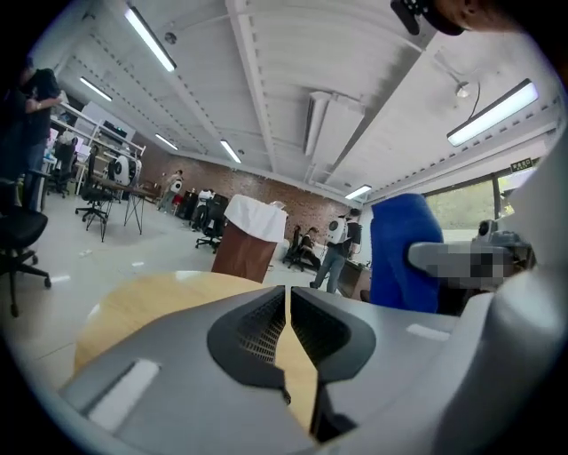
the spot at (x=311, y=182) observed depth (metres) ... 4.13
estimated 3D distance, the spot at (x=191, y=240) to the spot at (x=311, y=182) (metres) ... 3.69
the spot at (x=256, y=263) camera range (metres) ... 0.92
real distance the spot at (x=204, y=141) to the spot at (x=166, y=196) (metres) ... 2.25
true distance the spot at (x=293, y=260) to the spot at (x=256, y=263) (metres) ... 2.66
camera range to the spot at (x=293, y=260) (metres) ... 3.46
